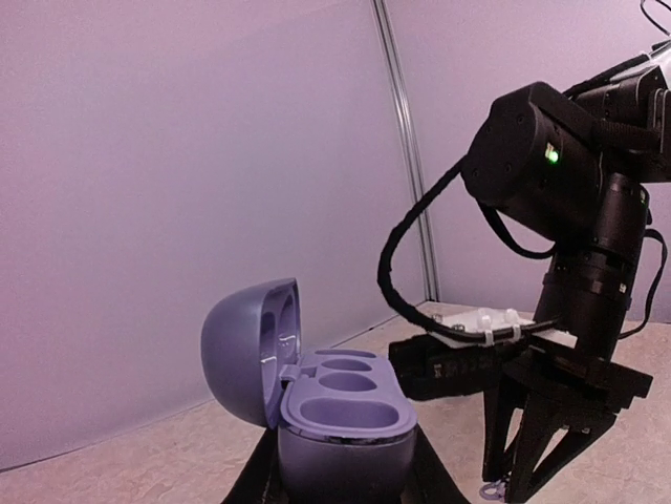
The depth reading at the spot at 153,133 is 0.586 m.
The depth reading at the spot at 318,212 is 0.809 m.
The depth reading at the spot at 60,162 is 0.485 m.
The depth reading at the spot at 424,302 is 1.038 m.
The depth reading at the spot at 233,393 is 0.061 m.
